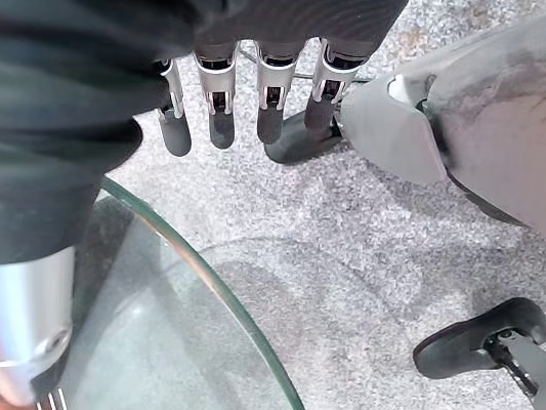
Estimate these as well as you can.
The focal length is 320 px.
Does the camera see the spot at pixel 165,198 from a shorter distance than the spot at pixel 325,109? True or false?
false
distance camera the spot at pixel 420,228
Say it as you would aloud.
fifty-five centimetres
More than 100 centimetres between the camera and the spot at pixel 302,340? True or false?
false
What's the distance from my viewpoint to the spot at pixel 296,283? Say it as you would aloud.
fifty-eight centimetres
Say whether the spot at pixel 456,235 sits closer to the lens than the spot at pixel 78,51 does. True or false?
false
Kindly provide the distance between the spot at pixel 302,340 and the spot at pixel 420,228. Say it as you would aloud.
twenty-eight centimetres
